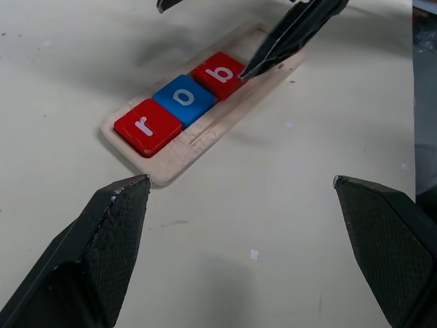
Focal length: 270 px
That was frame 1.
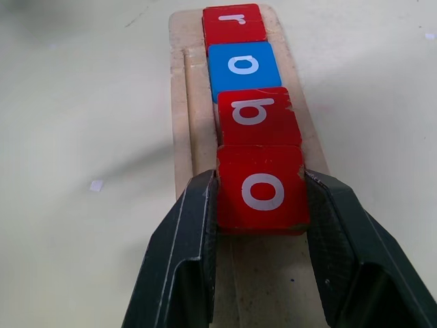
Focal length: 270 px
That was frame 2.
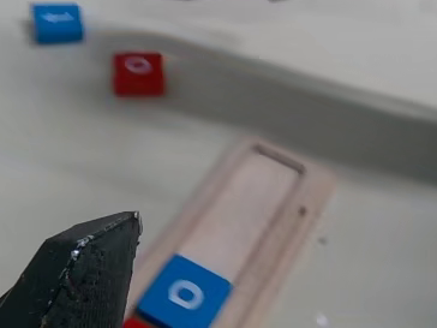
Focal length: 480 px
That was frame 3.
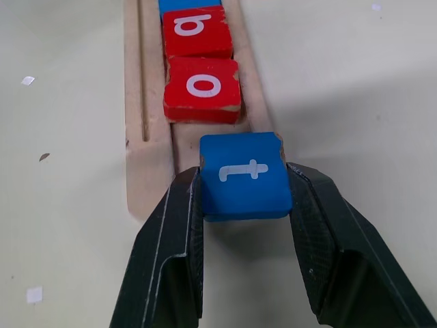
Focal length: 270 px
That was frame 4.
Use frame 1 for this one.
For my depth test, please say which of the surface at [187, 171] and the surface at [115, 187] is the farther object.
the surface at [187, 171]
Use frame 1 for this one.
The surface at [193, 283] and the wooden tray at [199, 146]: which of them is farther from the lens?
the wooden tray at [199, 146]
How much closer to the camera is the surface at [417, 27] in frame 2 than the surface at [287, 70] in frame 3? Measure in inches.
6.4 inches
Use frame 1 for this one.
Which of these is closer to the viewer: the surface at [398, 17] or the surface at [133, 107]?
the surface at [133, 107]
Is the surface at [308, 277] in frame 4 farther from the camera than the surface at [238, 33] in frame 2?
no
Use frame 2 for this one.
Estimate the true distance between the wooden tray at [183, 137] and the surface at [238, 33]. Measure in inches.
approx. 2.7 inches
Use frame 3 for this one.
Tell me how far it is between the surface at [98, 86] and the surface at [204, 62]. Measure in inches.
approx. 2.8 inches
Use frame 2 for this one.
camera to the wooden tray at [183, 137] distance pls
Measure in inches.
approx. 4.8 inches
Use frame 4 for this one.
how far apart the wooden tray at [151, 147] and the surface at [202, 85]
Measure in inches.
approx. 1.4 inches
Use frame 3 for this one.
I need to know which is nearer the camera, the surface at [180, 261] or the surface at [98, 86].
the surface at [180, 261]
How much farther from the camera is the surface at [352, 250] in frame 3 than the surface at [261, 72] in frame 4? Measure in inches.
4.1 inches
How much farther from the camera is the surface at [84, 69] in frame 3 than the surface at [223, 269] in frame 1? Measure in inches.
6.4 inches
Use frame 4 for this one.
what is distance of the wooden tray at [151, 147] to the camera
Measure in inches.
approx. 4.5 inches
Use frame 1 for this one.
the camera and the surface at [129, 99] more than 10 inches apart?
no
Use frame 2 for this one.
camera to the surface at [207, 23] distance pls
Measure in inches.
approx. 5.9 inches
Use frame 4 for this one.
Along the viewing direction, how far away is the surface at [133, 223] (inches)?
approx. 4.1 inches
